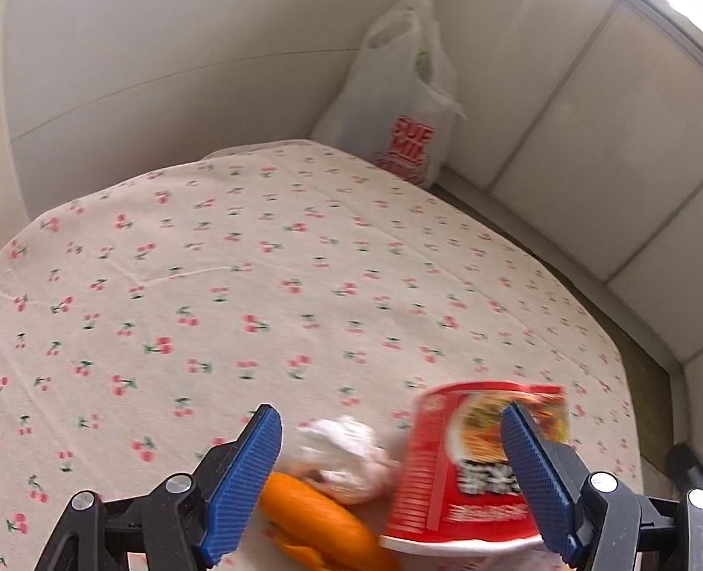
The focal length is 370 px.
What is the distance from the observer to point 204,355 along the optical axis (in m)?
0.214

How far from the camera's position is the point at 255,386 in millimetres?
212

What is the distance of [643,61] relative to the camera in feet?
1.534

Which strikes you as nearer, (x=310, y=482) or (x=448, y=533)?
(x=448, y=533)

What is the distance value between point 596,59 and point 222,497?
88.6cm

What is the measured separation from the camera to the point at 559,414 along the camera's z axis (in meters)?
0.160

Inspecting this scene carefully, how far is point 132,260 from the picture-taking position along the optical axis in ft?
0.786

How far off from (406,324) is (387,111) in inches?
21.09

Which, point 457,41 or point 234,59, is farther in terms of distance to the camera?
point 457,41

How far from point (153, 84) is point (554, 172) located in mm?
810

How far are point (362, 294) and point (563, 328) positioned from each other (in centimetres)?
22.4

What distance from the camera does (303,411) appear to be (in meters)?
0.211

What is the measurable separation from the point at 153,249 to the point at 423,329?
22.0 centimetres

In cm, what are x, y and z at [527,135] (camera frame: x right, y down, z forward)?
(39.4, -35.5, 72.2)

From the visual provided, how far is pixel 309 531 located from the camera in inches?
5.74

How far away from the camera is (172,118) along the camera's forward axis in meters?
0.429

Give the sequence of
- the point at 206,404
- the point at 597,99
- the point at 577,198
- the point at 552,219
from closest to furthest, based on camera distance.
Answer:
1. the point at 206,404
2. the point at 597,99
3. the point at 577,198
4. the point at 552,219

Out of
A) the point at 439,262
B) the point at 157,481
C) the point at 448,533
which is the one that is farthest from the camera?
the point at 439,262

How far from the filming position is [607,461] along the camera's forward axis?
0.243 meters

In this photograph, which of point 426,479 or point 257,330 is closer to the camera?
point 426,479

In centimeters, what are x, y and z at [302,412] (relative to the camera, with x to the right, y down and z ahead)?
(-3.0, 7.6, 21.0)

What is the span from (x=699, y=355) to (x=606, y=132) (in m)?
0.706

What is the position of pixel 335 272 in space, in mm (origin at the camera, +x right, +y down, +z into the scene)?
(-13, -10, 290)
